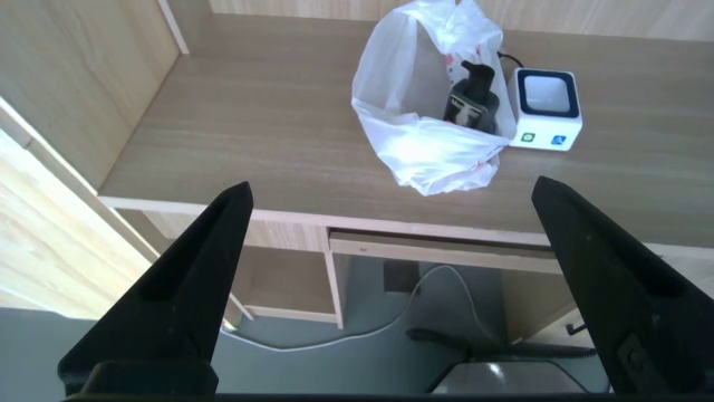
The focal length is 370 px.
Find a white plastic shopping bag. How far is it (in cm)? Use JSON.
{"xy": [437, 32], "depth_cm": 59.7}
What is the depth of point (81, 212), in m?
0.52
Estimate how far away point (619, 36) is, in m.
0.71
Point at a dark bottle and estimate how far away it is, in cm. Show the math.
Location: (472, 106)
Edge pixels: (451, 91), (499, 101)
Apparent size = √((499 − 451)² + (101 − 91)²) = 49 px
True size ≈ 6.2 cm
Distance = focal length × true size / apparent size = 370 × 6.2 / 49 = 46.8 cm
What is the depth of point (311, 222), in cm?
49.9
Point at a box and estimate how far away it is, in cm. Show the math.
Location: (541, 88)
Edge pixels: (544, 70), (544, 149)
Apparent size = 149 − 70 = 79 px
True size ≈ 11.9 cm
Distance = focal length × true size / apparent size = 370 × 11.9 / 79 = 55.7 cm
